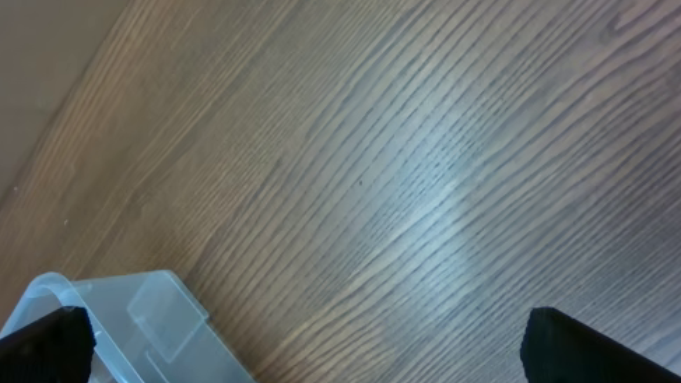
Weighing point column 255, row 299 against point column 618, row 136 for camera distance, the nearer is point column 618, row 136.
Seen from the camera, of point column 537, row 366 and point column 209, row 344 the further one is point column 209, row 344.
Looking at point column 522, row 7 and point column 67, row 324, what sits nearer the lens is point column 67, row 324.
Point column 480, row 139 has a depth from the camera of 13.9 in.
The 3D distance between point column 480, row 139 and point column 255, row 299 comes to 9.6 in.
